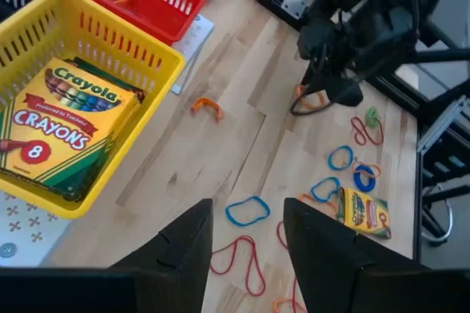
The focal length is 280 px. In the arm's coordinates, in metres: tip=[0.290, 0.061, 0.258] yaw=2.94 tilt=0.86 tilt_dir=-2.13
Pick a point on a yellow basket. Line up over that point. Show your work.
Yellow basket: pixel (63, 29)
Going straight down, the gripper lands at: (148, 265)
Offset right in the image: about -0.114 m
Offset up in the image: about 0.167 m
Image right, in the arm's axes = (cos(yaw), sin(yaw)) = (cos(2.94), sin(2.94)) = (-0.980, 0.200)
Image up, in the arm's axes = (-sin(yaw), cos(yaw)) = (-0.200, -0.980)
Move = offset right * image right + offset up * image up = -0.114 * (-0.980, 0.200) + 0.167 * (-0.200, -0.980) = (0.078, -0.186) m
Target = tip + move = (0.290, 0.061) + (0.078, -0.186) = (0.368, -0.125) m
Distance to move = sqrt(0.078^2 + (-0.186)^2) = 0.202 m
Already lined up (within 0.02 m)? 0.202 >= 0.02, so no
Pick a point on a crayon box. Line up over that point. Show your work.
Crayon box: pixel (45, 143)
Going straight down, the gripper lands at: (148, 265)
Offset right in the image: about -0.102 m
Offset up in the image: about 0.063 m
Image right, in the arm's axes = (cos(yaw), sin(yaw)) = (cos(2.94), sin(2.94)) = (-0.980, 0.200)
Image up, in the arm's axes = (-sin(yaw), cos(yaw)) = (-0.200, -0.980)
Move = offset right * image right + offset up * image up = -0.102 * (-0.980, 0.200) + 0.063 * (-0.200, -0.980) = (0.087, -0.082) m
Target = tip + move = (0.290, 0.061) + (0.087, -0.082) = (0.377, -0.021) m
Distance to move = sqrt(0.087^2 + (-0.082)^2) = 0.120 m
Already lined up (within 0.02 m)? 0.120 >= 0.02, so no
